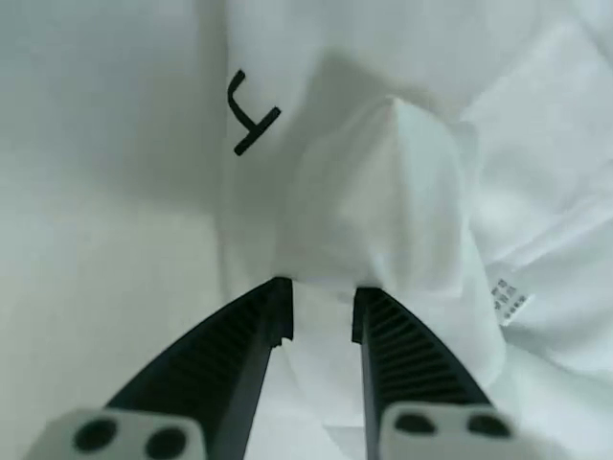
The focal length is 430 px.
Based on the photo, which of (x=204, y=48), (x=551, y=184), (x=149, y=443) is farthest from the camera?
(x=551, y=184)

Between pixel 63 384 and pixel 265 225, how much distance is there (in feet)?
0.31

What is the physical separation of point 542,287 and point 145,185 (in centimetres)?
13.9

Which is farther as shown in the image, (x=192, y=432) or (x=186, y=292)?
(x=186, y=292)

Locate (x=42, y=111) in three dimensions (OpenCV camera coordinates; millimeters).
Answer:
(-77, -34, 122)

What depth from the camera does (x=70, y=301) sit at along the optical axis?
0.466 ft

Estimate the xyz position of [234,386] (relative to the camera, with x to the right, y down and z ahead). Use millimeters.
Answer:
(-17, 32, 90)

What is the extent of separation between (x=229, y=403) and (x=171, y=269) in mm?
66

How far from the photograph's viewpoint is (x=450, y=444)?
0.07 metres

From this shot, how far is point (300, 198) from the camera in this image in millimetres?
132

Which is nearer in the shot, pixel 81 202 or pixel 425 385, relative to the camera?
pixel 425 385

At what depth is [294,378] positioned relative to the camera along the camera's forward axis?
157mm

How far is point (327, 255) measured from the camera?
134 mm

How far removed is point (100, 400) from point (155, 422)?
3.95 inches

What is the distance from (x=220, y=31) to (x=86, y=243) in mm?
76

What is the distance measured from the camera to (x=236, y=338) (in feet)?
0.35

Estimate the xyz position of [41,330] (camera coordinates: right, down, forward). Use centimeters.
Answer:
(-9.2, 3.3, 14.5)

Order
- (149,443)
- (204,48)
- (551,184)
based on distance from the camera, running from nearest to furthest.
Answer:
1. (149,443)
2. (204,48)
3. (551,184)

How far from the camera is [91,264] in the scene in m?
0.14

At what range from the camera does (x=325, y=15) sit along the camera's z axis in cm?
12.1

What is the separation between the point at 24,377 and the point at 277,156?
0.386 ft

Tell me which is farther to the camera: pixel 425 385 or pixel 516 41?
pixel 516 41

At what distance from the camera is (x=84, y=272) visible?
139 millimetres
